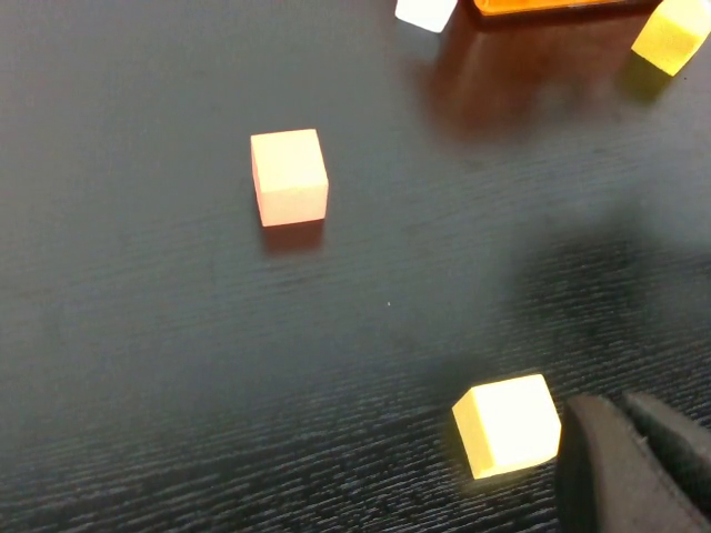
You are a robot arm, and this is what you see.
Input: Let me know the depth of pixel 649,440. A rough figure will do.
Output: roughly 9 centimeters
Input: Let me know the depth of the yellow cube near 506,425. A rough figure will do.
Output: roughly 31 centimeters
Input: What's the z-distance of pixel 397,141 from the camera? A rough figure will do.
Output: roughly 43 centimeters
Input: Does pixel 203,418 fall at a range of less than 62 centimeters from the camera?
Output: yes
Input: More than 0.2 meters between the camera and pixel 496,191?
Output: yes
